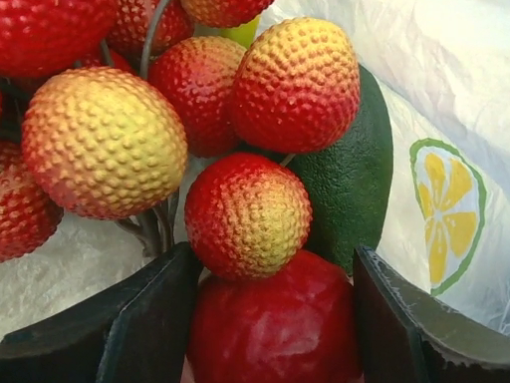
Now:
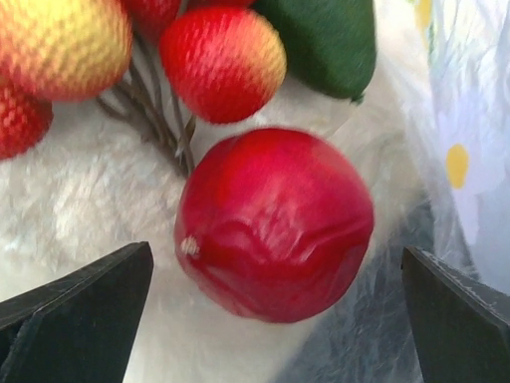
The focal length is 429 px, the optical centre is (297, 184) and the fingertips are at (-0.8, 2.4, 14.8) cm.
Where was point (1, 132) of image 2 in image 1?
[4, 239]
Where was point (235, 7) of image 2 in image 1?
[275, 162]
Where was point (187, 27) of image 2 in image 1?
[225, 170]
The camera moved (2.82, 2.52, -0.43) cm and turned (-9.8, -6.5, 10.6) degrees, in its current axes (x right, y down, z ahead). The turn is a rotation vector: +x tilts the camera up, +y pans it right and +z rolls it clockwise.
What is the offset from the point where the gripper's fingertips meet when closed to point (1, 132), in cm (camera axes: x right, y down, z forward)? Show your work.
In image 1: (4, 239)
Lens distortion: small
Corrected for the turn = (4, 239) rotated by (9.8, 6.5, -10.6) degrees = (81, 209)
Parallax in x = 81 − 1 = 80 px
Pixels from centre = 81 − 297 = -216 px
Depth = (focal length × move right − pixels from centre × move ahead) ÷ parallax = (429 × 2.82 − (-216) × (-0.43)) ÷ 80 = (1209.78 − 92.88) ÷ 80 = 1116.9 ÷ 80 = 14.0 cm
Right of the camera = (x − centre x) × depth ÷ focal length = (1 − 297) × 14.0 ÷ 429 = -9.7 cm
Down from the camera = (y − centre y) × depth ÷ focal length = (132 − 184) × 14.0 ÷ 429 = -1.7 cm
From the fingertips = (right, down, depth) − fingertips = (-9.7, -1.7, 14.0) − (-0.8, 2.4, 14.8) = (-8.9, -4.1, -0.8) cm
Between the fingers? no
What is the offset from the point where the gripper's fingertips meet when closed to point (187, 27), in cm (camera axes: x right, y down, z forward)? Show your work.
In image 1: (225, 170)
Lens distortion: small
Corrected for the turn = (225, 170) rotated by (9.8, 6.5, -10.6) degrees = (265, 106)
Parallax in y = 106 − 27 = 79 px
Pixels from centre = 106 − 184 = -78 px
Depth = (focal length × move down − pixels from centre × move ahead) ÷ parallax = (429 × 2.52 − (-78) × (-0.43)) ÷ 79 = (1081.08 − 33.54) ÷ 79 = 1047.54 ÷ 79 = 13.3 cm
Right of the camera = (x − centre x) × depth ÷ focal length = (187 − 297) × 13.3 ÷ 429 = -3.4 cm
Down from the camera = (y − centre y) × depth ÷ focal length = (27 − 184) × 13.3 ÷ 429 = -4.9 cm
From the fingertips = (right, down, depth) − fingertips = (-3.4, -4.9, 13.3) − (-0.8, 2.4, 14.8) = (-2.6, -7.3, -1.5) cm
Between the fingers? no
